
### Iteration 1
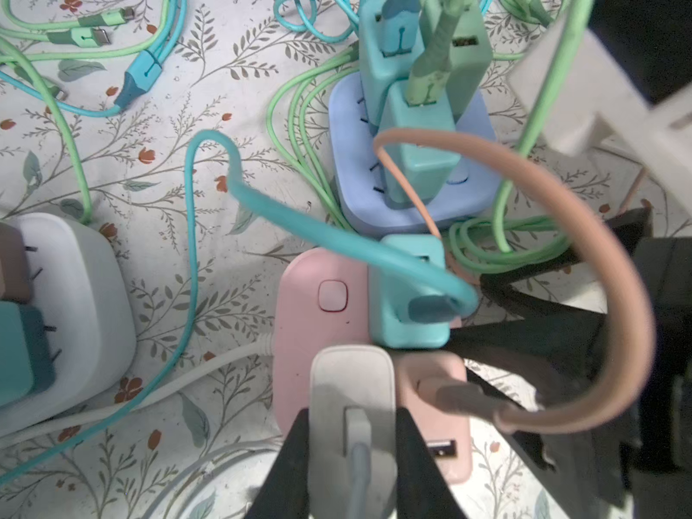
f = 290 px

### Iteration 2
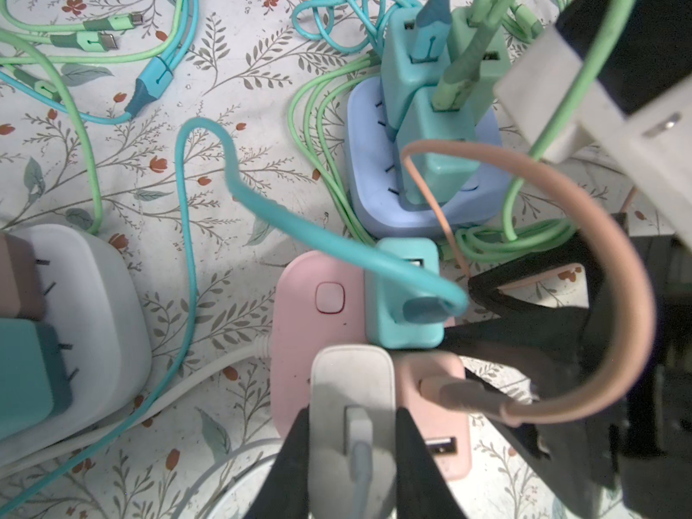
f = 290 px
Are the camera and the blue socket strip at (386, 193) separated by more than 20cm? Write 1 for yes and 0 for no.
0
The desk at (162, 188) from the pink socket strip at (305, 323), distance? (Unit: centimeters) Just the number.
13.0
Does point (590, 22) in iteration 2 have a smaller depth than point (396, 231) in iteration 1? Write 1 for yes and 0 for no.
1
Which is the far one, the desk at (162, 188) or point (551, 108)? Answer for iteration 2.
desk at (162, 188)
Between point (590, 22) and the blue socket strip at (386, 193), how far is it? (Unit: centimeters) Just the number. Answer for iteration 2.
10.9
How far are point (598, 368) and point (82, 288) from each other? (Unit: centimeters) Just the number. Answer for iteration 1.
21.5
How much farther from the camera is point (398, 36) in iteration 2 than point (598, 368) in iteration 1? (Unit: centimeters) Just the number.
6.7
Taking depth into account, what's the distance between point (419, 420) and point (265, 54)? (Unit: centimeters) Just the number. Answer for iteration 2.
24.4
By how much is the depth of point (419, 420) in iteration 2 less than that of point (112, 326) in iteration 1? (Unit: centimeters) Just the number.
5.7
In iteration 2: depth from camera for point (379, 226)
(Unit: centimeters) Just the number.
17.4
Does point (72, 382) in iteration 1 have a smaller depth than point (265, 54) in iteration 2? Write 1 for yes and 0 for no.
1
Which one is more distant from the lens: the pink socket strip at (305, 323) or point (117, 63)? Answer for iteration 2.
point (117, 63)
